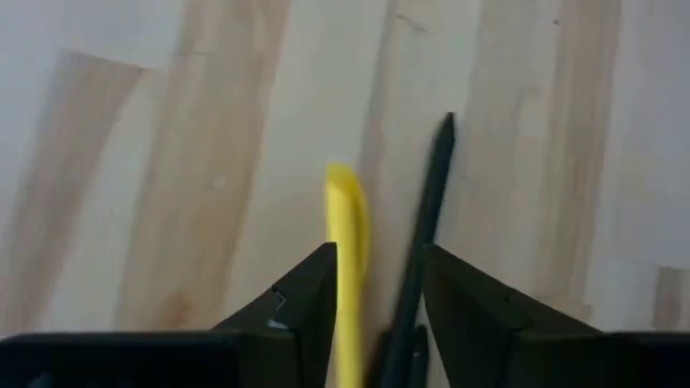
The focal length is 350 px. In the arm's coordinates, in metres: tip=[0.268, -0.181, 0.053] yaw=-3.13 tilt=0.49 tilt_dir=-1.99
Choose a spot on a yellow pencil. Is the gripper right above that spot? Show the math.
Yellow pencil: pixel (347, 248)
Going straight down, the gripper lands at: (338, 247)
Error right in the image ≈ 0.001 m
Error up in the image ≈ 0.001 m
Image right, in the arm's axes = (cos(yaw), sin(yaw)) = (cos(-3.13), sin(-3.13)) = (-1.000, -0.012)
Image up, in the arm's axes = (-sin(yaw), cos(yaw)) = (0.012, -1.000)
Move = error right × image right + error up × image up = 0.001 × (-1.000, -0.012) + 0.001 × (0.012, -1.000) = (-0.001, -0.001) m
Target = tip + move = (0.268, -0.181) + (-0.001, -0.001) = (0.267, -0.182) m
Length of the move = √((-0.001)² + (-0.001)²) = 0.001 m
Lined up (within 0.02 m)? 0.001 < 0.02, so yes
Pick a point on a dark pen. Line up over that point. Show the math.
Dark pen: pixel (431, 205)
Going straight down, the gripper lands at: (338, 247)
Error right in the image ≈ 0.048 m
Error up in the image ≈ 0.021 m
Image right, in the arm's axes = (cos(yaw), sin(yaw)) = (cos(-3.13), sin(-3.13)) = (-1.000, -0.012)
Image up, in the arm's axes = (-sin(yaw), cos(yaw)) = (0.012, -1.000)
Move = error right × image right + error up × image up = 0.048 × (-1.000, -0.012) + 0.021 × (0.012, -1.000) = (-0.048, -0.022) m
Target = tip + move = (0.268, -0.181) + (-0.048, -0.022) = (0.220, -0.203) m
Length of the move = √((-0.048)² + (-0.022)²) = 0.053 m
Lined up already (within 0.02 m)? 0.053 ≥ 0.02, so no
